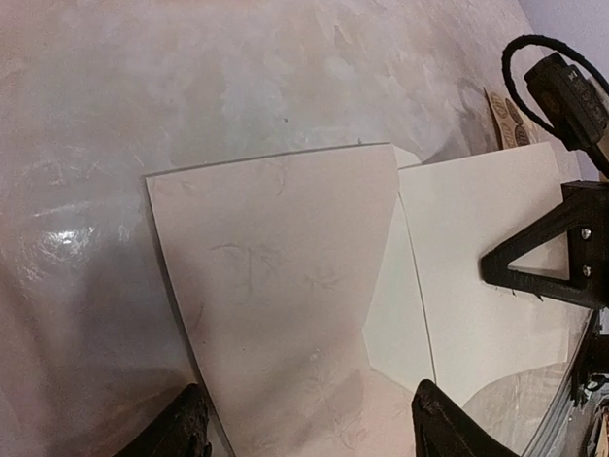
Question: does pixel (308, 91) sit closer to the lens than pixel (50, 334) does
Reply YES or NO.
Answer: NO

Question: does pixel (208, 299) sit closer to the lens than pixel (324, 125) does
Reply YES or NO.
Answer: YES

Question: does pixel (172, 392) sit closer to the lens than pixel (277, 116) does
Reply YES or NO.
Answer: YES

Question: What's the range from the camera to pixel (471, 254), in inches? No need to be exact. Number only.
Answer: 7

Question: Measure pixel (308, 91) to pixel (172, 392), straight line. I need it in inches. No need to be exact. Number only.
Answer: 5

